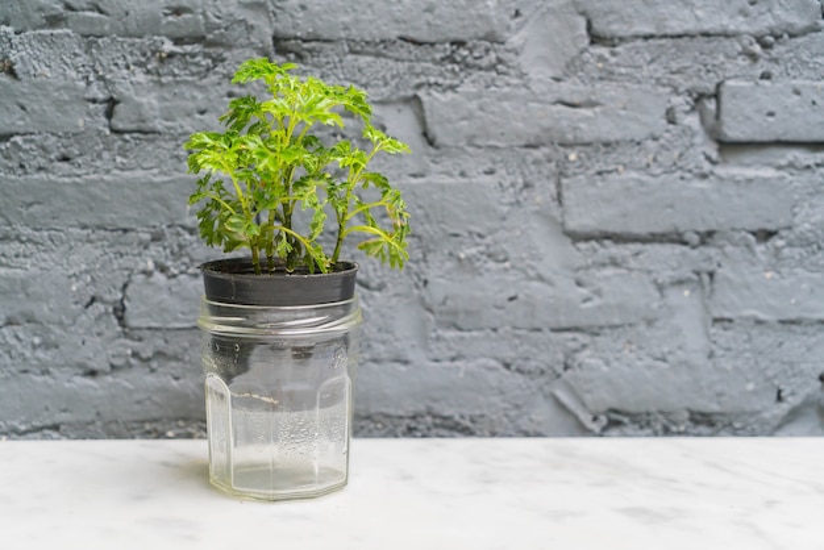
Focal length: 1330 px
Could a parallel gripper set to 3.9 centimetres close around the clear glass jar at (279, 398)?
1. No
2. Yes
1.
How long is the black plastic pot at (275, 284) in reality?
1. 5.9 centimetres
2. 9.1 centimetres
2.
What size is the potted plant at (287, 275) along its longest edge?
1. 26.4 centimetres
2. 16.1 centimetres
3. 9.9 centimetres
1.
